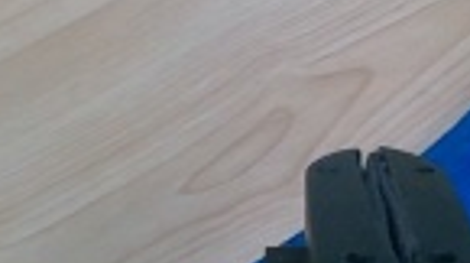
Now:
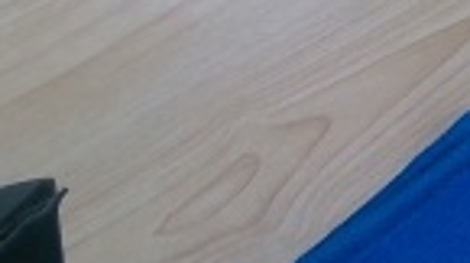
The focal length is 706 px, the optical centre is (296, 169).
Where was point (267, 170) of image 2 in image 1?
[301, 126]
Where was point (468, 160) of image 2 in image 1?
out of view
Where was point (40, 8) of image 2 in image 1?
out of view
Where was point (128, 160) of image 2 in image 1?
[151, 112]
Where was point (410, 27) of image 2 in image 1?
out of view
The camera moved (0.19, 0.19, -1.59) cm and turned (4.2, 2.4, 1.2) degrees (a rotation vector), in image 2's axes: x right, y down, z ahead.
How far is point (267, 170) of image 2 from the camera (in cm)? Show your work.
Match in image 1: (301, 126)
Lens distortion: small
With the camera's turn undone = (301, 126) rotated by (-4.2, -2.4, -1.2) degrees = (271, 178)
Shift in y = 178 - 170 = 8 px, too small to triangulate
Depth by eye ~ 20.3 cm
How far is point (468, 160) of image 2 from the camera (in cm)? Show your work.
Match in image 1: out of view, so can't triangulate
Depth by eye ~ 19.7 cm
